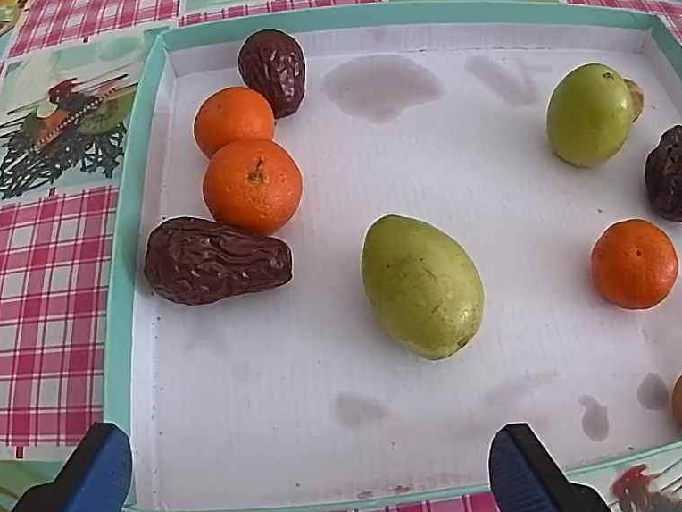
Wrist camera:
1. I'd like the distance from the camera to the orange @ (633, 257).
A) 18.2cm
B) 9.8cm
A
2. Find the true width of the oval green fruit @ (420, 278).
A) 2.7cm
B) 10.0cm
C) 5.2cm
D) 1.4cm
C
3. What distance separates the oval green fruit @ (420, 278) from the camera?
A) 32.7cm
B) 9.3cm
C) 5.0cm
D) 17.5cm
D
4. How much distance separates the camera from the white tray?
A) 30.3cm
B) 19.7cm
B
